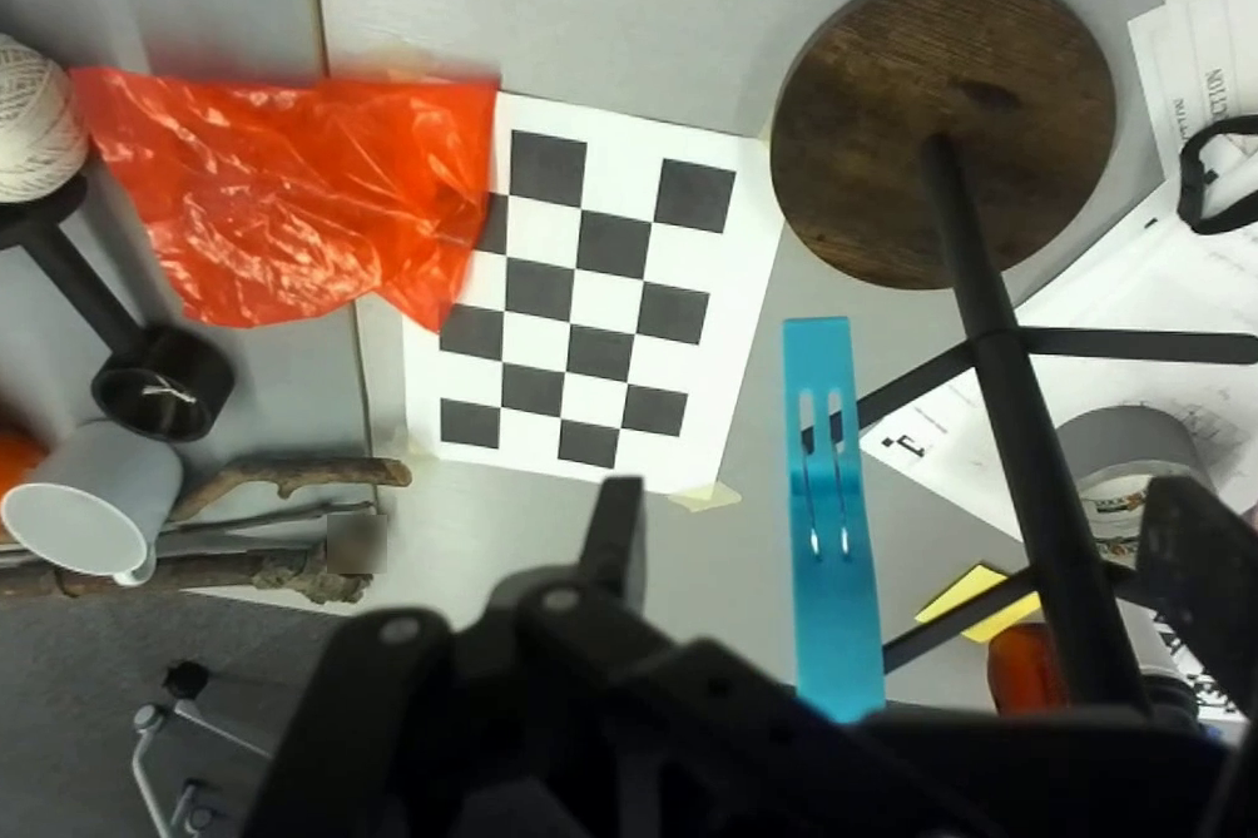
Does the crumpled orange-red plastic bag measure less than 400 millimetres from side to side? yes
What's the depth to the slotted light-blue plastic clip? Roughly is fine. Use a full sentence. The picture puts the slotted light-blue plastic clip at a depth of 245 millimetres.
